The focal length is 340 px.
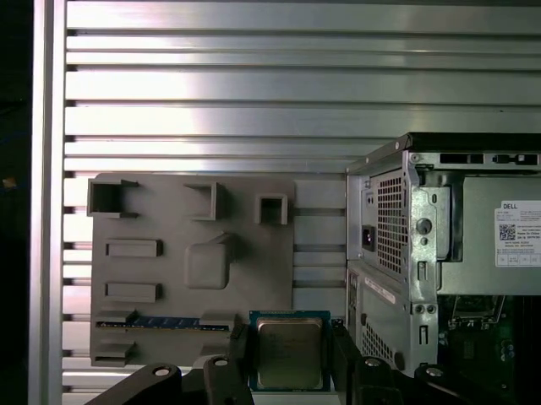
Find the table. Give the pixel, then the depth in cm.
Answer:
[212, 83], 37.2 cm

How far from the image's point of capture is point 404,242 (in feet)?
0.692

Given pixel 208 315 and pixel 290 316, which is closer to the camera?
pixel 290 316

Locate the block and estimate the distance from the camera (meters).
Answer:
(168,253), 0.363 meters

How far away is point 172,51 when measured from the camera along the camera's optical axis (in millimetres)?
372

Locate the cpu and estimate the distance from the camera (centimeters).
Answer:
(289, 350), 14.8 centimeters

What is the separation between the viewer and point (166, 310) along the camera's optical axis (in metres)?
0.362

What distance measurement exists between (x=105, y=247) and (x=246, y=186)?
16.2 cm

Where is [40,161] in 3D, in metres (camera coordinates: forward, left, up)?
(0.368, 0.256, 0.050)

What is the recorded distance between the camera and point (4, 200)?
1201mm

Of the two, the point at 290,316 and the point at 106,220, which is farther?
the point at 106,220

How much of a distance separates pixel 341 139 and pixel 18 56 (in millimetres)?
1384

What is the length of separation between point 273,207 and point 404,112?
0.598 ft

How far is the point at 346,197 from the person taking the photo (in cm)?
36.9

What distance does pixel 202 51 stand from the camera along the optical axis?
14.65 inches

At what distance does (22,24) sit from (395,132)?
4.780 feet

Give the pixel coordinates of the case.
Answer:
[406, 253]

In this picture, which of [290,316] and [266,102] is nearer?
[290,316]

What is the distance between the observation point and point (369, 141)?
14.65 inches

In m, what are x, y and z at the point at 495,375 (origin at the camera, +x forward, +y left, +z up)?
(0.353, -0.241, -0.181)

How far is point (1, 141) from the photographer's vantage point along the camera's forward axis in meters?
1.205
